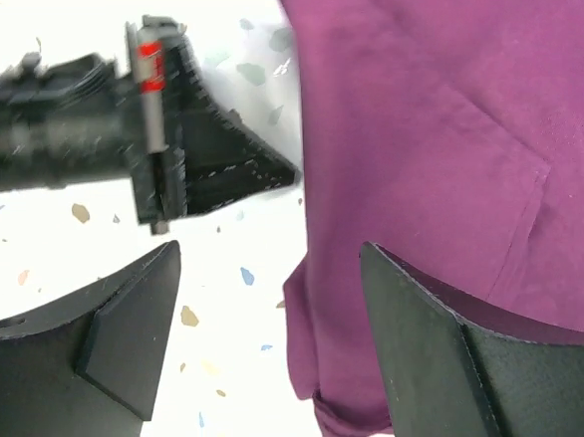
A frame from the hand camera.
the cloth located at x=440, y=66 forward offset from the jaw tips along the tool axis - 8.9 cm.
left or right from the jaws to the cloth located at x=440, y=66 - Right.
